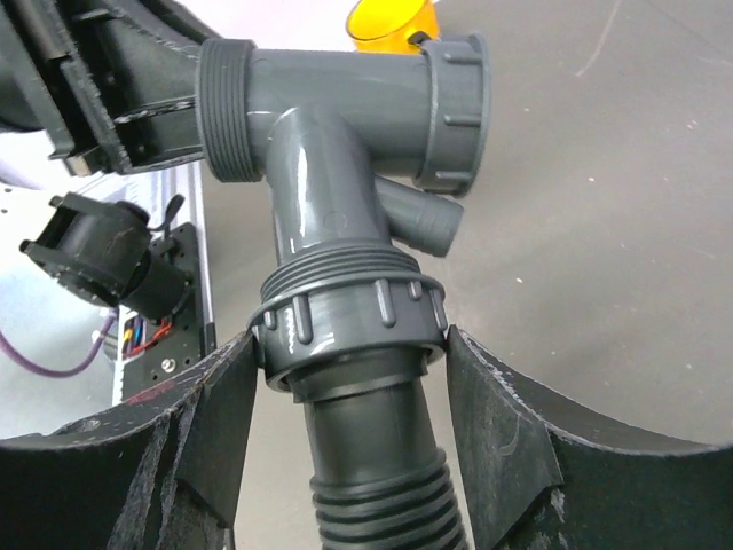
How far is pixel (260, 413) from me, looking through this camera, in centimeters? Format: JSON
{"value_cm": 39.3}
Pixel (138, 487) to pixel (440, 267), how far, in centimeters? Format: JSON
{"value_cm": 34.0}
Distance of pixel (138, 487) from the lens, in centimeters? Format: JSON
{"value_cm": 6.4}
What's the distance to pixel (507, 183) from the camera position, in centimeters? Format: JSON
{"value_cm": 39.8}
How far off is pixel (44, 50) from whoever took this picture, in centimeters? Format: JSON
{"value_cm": 17.4}
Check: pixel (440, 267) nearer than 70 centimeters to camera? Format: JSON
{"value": true}
